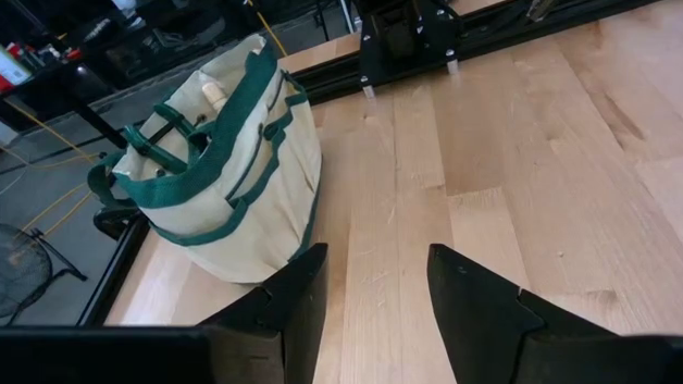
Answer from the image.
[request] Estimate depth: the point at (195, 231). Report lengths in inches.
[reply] approximately 9.9 inches
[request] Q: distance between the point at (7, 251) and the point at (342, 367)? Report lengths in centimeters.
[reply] approximately 233.9 centimeters
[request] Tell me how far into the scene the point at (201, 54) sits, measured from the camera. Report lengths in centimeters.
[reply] approximately 314.7 centimeters
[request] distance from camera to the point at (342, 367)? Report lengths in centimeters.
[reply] approximately 26.5 centimeters
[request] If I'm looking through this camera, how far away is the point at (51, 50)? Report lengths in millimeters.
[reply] approximately 1946 millimeters
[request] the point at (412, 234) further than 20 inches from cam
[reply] no
